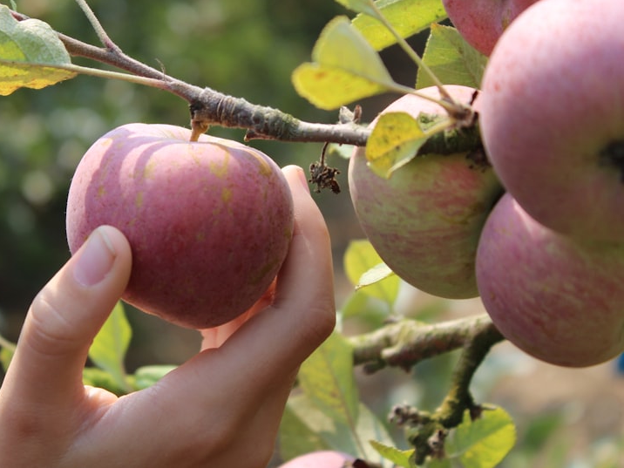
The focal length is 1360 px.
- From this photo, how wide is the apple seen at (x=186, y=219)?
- 7.3 centimeters
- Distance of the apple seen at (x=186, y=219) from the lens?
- 43.2 centimeters
